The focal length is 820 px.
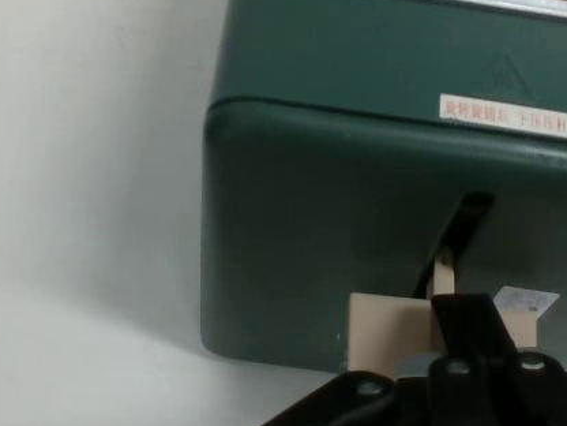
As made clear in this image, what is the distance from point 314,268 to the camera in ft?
0.733

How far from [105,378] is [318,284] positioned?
0.108 m

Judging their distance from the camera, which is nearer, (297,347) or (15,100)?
(297,347)

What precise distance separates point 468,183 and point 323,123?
0.113ft

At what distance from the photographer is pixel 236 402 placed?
0.300m

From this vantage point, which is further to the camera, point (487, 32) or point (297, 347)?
point (297, 347)

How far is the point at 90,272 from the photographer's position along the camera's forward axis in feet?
1.052

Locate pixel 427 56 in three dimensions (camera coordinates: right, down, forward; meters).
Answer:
(0.032, -0.034, 0.182)

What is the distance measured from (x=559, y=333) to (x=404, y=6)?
11.6cm

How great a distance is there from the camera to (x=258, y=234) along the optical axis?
0.687 ft

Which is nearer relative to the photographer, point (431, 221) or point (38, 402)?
point (431, 221)

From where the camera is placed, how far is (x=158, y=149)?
35.0 centimetres

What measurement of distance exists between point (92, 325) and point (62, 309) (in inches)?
0.51

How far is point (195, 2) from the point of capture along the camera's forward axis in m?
0.390

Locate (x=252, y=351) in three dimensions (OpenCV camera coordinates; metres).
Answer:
(-0.011, 0.049, 0.292)

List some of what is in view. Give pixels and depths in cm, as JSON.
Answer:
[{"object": "beige lever", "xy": [391, 335], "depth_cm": 20.0}]

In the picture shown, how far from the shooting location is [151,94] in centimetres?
36.3

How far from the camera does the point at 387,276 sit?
0.223 meters
